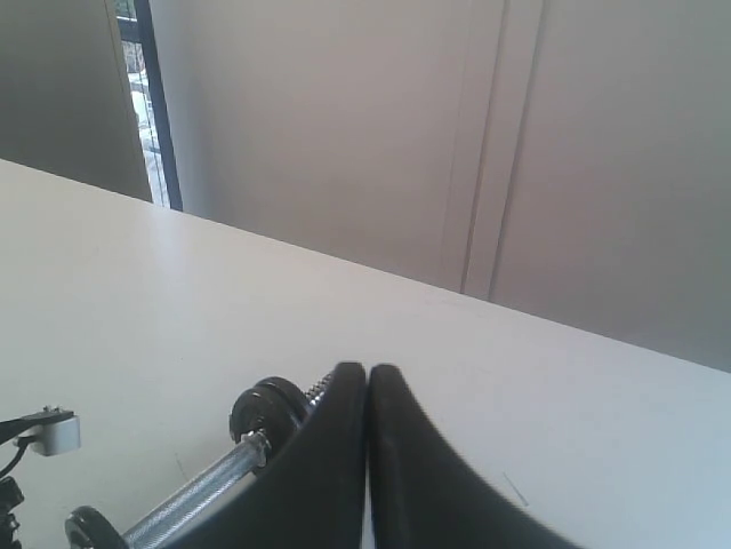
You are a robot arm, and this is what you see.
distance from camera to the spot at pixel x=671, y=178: 86.6 cm
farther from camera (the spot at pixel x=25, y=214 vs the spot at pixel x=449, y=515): the spot at pixel x=25, y=214
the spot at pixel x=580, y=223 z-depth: 97.7 cm
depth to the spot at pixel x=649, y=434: 56.7 cm
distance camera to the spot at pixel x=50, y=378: 61.0 cm
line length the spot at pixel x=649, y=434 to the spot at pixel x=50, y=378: 62.4 cm
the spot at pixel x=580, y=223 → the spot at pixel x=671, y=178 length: 15.8 cm
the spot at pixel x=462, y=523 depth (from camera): 6.4 cm
